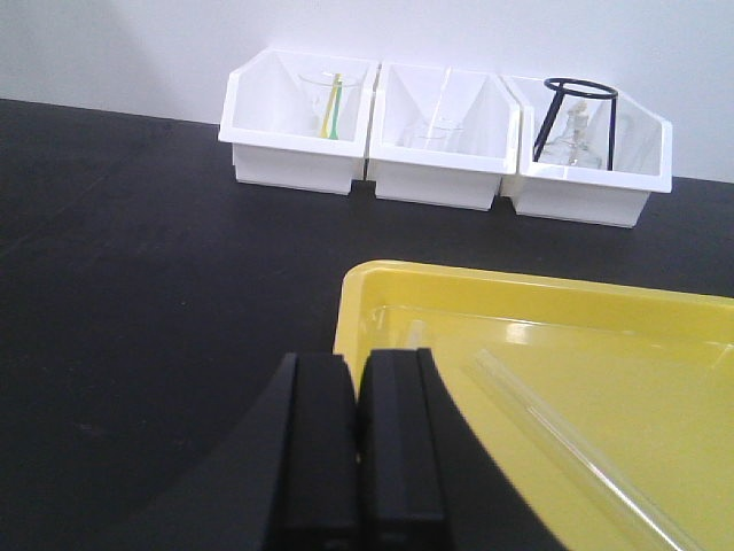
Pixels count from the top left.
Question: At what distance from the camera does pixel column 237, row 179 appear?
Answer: Estimated at 63.1cm.

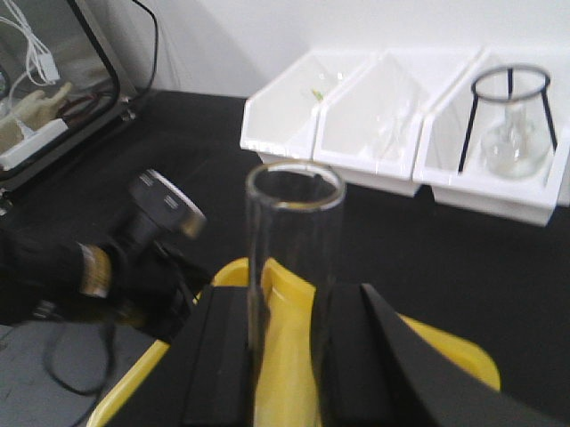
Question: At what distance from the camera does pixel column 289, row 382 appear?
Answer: Estimated at 9.5cm.

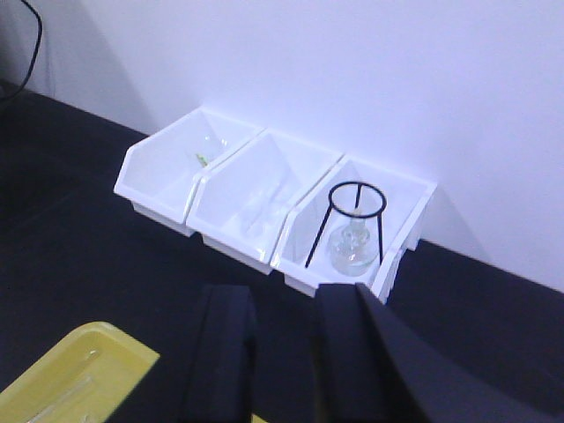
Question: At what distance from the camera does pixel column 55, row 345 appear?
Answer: Estimated at 56.9cm.

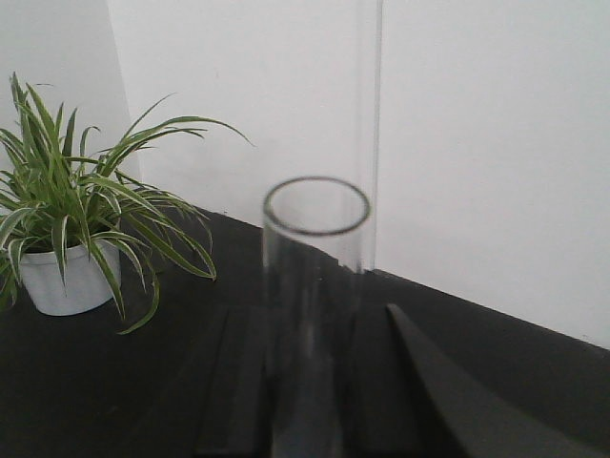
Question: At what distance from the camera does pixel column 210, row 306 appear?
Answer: Estimated at 78.6cm.

